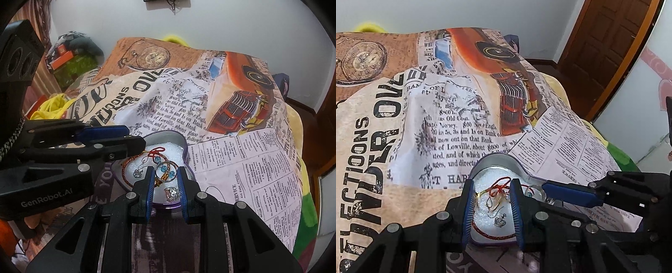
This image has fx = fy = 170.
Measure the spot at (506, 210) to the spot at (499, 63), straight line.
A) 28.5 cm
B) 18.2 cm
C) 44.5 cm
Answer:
C
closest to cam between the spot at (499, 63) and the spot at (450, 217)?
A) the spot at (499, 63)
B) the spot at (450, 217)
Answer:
B
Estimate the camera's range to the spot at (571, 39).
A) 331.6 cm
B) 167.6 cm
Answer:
B
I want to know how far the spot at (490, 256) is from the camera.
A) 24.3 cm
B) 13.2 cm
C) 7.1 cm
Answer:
B
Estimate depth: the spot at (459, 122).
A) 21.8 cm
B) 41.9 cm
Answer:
A
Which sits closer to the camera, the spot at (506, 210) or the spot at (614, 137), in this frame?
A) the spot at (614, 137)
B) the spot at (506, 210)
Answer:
B
